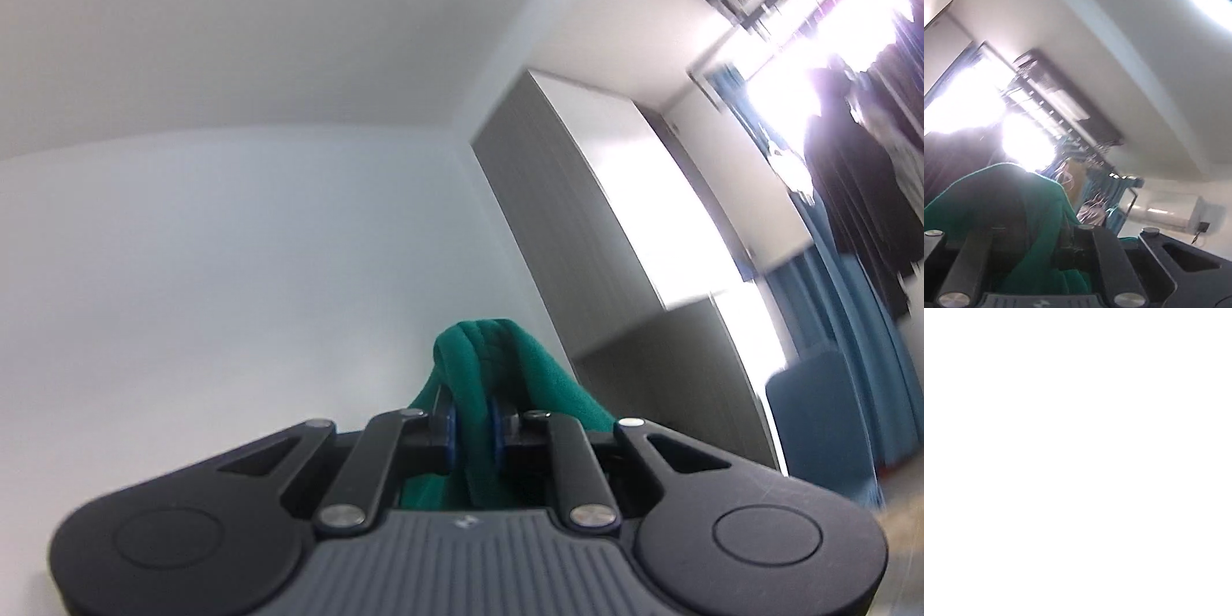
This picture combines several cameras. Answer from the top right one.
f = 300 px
Prompt: What's the range from the camera to the point at (928, 121)? Measure in m.
Response: 2.45 metres

Prompt: What's the range from the camera to the point at (1077, 51)? Measure in m.
Response: 2.29 metres

Prompt: What's the range from the camera to the wall air conditioner at pixel (1167, 207)? Measure in m.
Response: 2.92 metres

Prompt: What's the range from the camera to the point at (1109, 123)? Measure in m.
Response: 2.96 metres

Prompt: What's the range from the camera to the point at (1220, 40)? Measure in m.
Response: 1.78 metres

Prompt: What's the range from the camera to the point at (990, 78)? Measure in m.
Response: 2.61 metres

